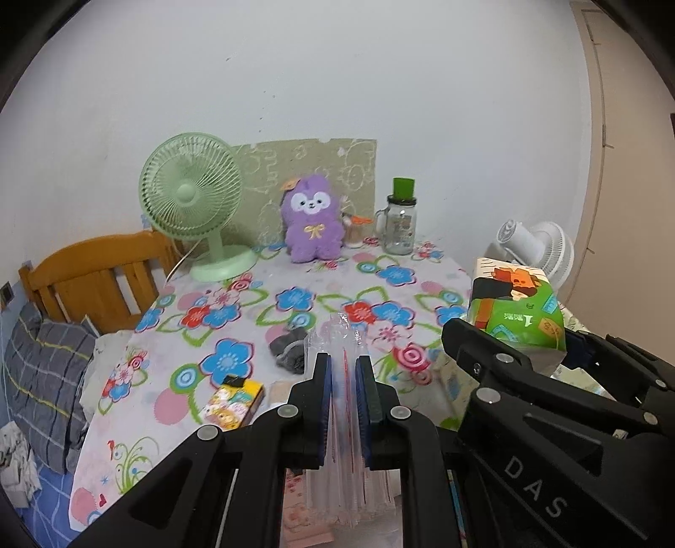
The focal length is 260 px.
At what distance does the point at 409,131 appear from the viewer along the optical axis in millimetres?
596

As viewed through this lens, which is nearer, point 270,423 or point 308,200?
point 270,423

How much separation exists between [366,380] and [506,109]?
0.963 metres

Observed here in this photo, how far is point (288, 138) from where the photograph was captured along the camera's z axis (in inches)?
22.19

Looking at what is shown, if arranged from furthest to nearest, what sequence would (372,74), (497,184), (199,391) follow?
1. (497,184)
2. (372,74)
3. (199,391)

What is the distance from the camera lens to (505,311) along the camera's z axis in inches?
4.39

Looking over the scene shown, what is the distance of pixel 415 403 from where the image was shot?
28.0 cm

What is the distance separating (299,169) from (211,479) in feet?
2.238

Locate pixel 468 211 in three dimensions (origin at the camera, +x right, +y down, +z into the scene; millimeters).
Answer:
(421, -272, 750)

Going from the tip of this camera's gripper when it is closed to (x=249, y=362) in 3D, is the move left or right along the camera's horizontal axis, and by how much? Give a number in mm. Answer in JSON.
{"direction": "left", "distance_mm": 127}

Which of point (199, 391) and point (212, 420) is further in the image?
point (199, 391)

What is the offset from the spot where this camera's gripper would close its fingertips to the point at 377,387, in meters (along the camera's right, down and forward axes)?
(0.014, -0.001, -0.041)

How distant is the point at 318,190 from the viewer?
0.599 meters

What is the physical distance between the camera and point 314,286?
505mm

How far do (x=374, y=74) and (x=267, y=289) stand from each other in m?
0.615

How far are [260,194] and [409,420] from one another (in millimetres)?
678

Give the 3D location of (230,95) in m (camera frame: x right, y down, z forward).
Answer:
(-0.277, -0.502, 0.465)

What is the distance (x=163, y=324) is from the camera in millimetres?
398

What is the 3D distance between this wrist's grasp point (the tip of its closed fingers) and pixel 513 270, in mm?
118

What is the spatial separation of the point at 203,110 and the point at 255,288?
0.492m

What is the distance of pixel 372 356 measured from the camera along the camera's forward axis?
1.144ft

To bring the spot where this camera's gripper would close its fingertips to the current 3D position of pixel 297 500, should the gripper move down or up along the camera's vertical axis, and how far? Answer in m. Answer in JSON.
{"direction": "down", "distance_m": 0.152}

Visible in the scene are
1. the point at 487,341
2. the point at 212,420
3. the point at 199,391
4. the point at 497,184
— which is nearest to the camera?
the point at 487,341

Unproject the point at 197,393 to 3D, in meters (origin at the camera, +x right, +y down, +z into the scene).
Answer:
(-0.187, 0.130, 0.286)

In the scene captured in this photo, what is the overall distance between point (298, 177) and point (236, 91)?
29.9 cm

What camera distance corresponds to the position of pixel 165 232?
1.414 feet

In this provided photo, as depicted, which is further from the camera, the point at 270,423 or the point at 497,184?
the point at 497,184
